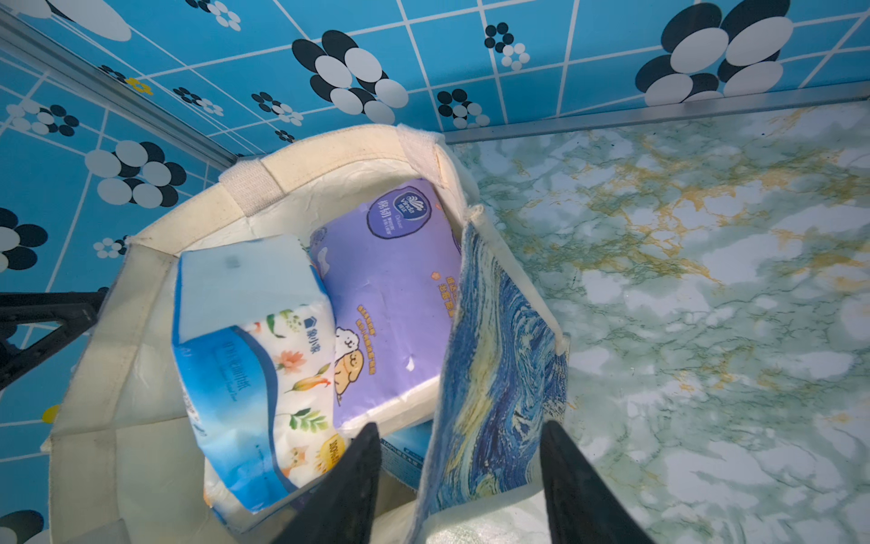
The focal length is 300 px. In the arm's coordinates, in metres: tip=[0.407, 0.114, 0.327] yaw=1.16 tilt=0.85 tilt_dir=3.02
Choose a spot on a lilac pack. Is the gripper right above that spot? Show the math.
Lilac pack: pixel (390, 302)
Spot straight below the gripper: (529, 397)
Offset right in the image ≈ -0.049 m
Offset up in the image ≈ 0.053 m
Image right, in the arm's axes = (cos(yaw), sin(yaw)) = (cos(1.16), sin(1.16)) = (0.399, 0.917)
Image up, in the arm's axes = (-sin(yaw), cos(yaw)) = (-0.917, 0.399)
Move = offset right × image right + offset up × image up = -0.049 × (0.399, 0.917) + 0.053 × (-0.917, 0.399) = (-0.068, -0.024) m
New position = tip + move = (0.407, 0.114) + (-0.068, -0.024) = (0.339, 0.090) m
Distance to move = √((-0.068)² + (-0.024)²) = 0.072 m
Lined up (within 0.02 m)? 0.072 ≥ 0.02, so no
